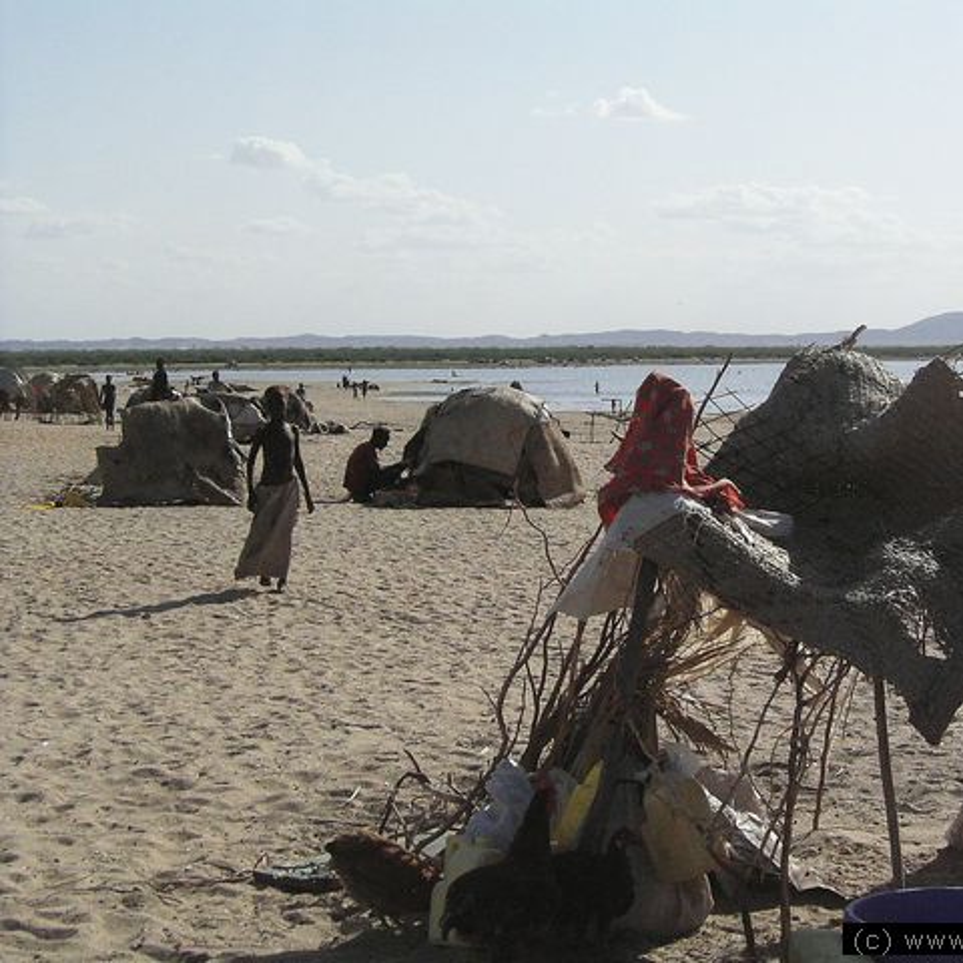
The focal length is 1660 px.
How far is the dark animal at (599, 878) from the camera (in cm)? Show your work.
Edges: (583, 848), (598, 937)
Physical size: about 28.0 cm
Size in the image = sqrt((598 - 583)^2 + (937 - 848)^2) = 90 px
Depth = focal length * physical size / size in the image = 1660 * 28.0 / 90 = 516.4 cm
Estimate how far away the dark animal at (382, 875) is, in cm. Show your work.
Edges: (324, 847), (431, 896)
Physical size: about 38.9 cm
Size in the image = sqrt((431 - 324)^2 + (896 - 847)^2) = 118 px
Depth = focal length * physical size / size in the image = 1660 * 38.9 / 118 = 547.2 cm
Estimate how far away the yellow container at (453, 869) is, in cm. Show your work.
Edges: (478, 841), (435, 944)
Physical size: about 35.7 cm
Size in the image = sqrt((478 - 435)^2 + (944 - 841)^2) = 112 px
Depth = focal length * physical size / size in the image = 1660 * 35.7 / 112 = 529.1 cm
